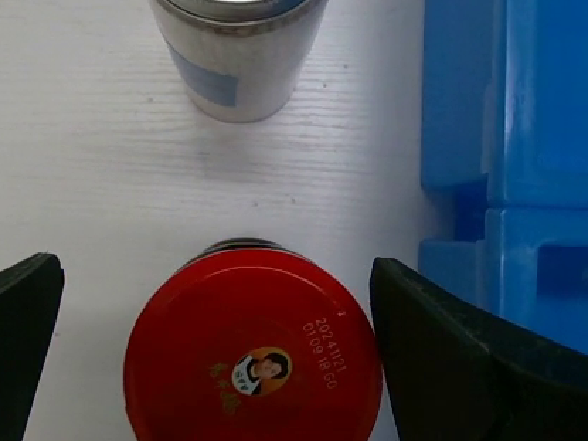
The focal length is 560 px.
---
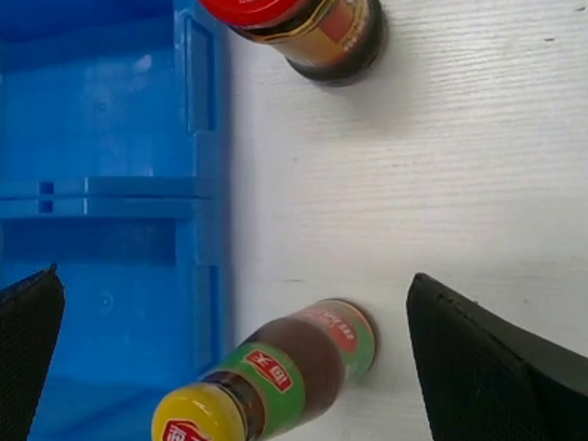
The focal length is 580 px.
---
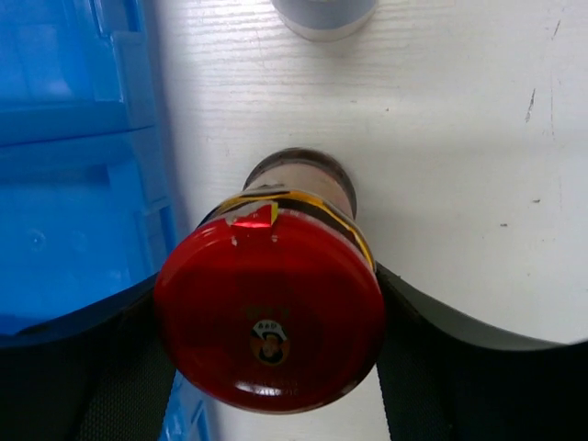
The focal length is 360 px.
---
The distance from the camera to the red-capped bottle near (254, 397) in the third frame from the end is 138 millimeters.
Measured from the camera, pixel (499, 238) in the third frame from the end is 171 millimeters away.
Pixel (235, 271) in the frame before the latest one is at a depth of 405 millimeters.
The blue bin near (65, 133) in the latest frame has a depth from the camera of 146 millimeters.
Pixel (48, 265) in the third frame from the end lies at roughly 139 millimeters from the camera.
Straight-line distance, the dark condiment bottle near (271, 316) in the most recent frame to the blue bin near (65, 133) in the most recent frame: 118 millimeters.
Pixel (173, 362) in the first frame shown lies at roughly 136 millimeters from the camera.
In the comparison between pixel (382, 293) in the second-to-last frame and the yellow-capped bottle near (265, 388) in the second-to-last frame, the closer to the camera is the yellow-capped bottle near (265, 388) in the second-to-last frame.
